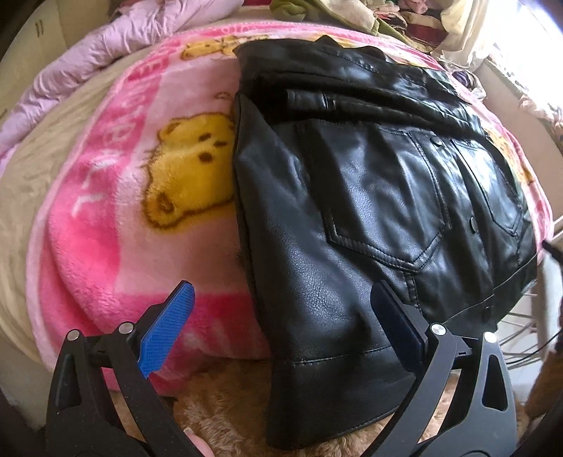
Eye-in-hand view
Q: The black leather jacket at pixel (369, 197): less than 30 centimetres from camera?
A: Yes.
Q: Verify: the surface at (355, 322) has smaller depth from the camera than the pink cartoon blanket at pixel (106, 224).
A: Yes.
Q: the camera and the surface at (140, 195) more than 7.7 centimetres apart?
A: Yes.
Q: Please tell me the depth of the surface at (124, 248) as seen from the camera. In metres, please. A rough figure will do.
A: Approximately 0.13 metres.
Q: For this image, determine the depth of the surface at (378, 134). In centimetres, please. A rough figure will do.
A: Approximately 19 centimetres.
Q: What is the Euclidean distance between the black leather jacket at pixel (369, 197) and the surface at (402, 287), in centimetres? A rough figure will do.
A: Approximately 7 centimetres.
